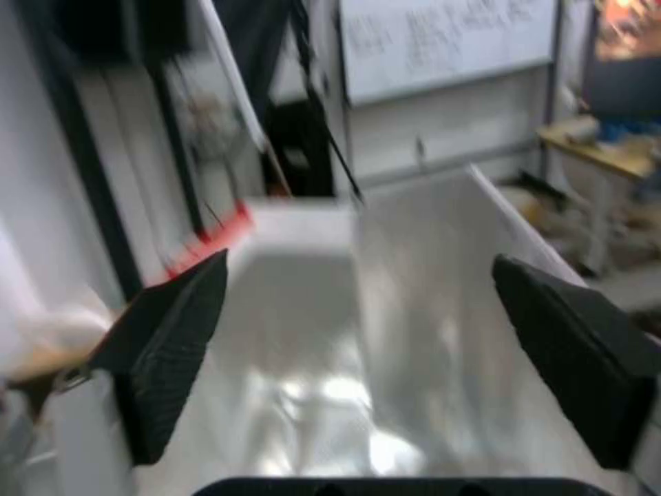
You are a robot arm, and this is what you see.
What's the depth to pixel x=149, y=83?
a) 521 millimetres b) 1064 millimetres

b

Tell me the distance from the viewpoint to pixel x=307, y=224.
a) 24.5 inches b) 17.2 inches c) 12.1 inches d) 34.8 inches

c

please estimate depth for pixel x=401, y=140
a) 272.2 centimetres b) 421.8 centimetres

a

